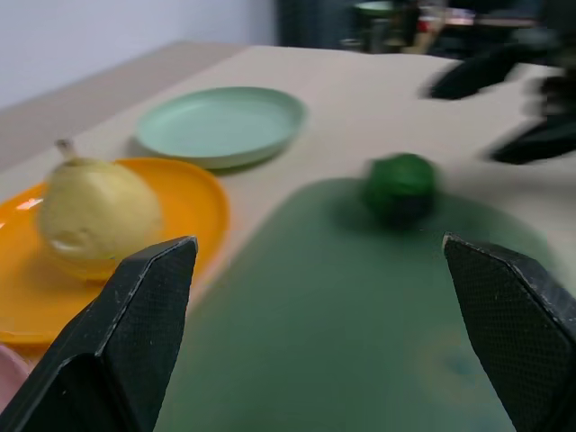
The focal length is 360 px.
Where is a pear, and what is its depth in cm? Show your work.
Position in the image: (99, 211)
Endpoints: (70, 270), (119, 165)
Apparent span = √((119 - 70)² + (270 - 165)²) = 116 px
Physical span ≈ 7.0 cm
Depth = focal length · physical span / apparent span = 360 · 7.0 / 116 = 21.7 cm
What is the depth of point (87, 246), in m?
0.205
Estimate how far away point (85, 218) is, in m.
0.202
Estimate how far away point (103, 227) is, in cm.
20.6
